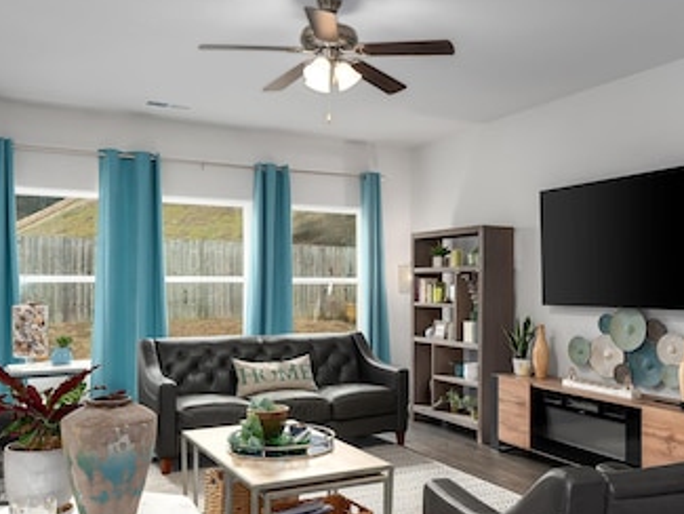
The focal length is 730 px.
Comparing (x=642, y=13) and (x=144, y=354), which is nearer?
(x=642, y=13)

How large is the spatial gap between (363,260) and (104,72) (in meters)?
3.12

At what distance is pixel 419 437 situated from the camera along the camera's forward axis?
617cm

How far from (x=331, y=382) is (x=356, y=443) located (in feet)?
1.94

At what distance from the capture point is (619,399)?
4571 mm

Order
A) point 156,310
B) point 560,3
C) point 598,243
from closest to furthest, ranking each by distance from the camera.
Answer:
point 560,3 < point 598,243 < point 156,310

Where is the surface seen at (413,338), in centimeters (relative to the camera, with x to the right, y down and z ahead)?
(69, 78, 687)

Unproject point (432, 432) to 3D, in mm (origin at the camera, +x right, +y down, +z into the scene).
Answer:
(811, 1573, 6357)

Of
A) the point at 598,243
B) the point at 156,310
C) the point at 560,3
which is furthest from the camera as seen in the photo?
the point at 156,310

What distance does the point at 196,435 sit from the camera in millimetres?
4002

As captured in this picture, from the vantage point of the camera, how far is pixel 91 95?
5823 mm

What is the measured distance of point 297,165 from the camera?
718cm

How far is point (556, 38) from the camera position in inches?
174

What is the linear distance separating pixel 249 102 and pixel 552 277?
8.95ft

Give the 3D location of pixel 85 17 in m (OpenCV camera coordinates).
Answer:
(-1.38, -1.28, 4.21)

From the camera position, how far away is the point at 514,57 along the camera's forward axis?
15.6 feet

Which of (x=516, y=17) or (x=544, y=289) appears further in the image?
(x=544, y=289)

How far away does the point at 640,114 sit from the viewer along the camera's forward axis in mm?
5047

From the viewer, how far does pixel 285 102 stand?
231 inches

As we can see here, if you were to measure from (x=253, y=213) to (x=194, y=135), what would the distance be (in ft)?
2.78

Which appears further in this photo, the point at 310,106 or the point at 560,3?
the point at 310,106

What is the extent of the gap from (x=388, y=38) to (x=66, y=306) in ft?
11.7

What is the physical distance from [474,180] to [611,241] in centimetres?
195
